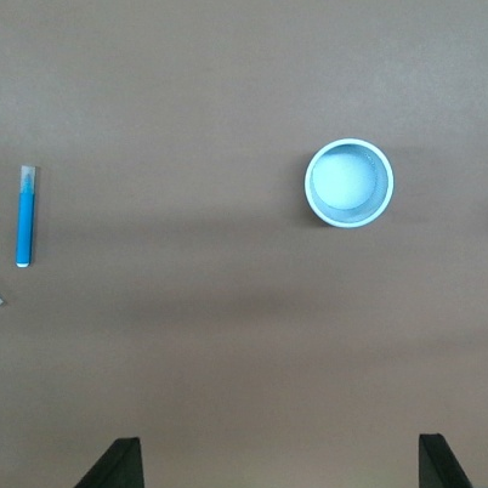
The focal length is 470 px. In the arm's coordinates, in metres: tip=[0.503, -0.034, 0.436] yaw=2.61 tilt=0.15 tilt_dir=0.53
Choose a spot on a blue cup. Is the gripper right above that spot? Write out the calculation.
Blue cup: pixel (349, 182)
Spot straight below the gripper: (326, 233)
Gap right in the picture: about 0.028 m
Gap up in the picture: about 0.063 m
Picture right, in the arm's axes = (cos(yaw), sin(yaw)) = (cos(2.61), sin(2.61)) = (-0.862, 0.507)
Picture up, in the arm's axes = (-sin(yaw), cos(yaw)) = (-0.507, -0.862)
Move = gap right * picture right + gap up * picture up = 0.028 * (-0.862, 0.507) + 0.063 * (-0.507, -0.862) = (-0.056, -0.040) m
Target = tip + move = (0.503, -0.034) + (-0.056, -0.040) = (0.447, -0.074) m
Length of the move = sqrt((-0.056)^2 + (-0.040)^2) = 0.069 m
Lined up (within 0.02 m)? 0.069 >= 0.02, so no
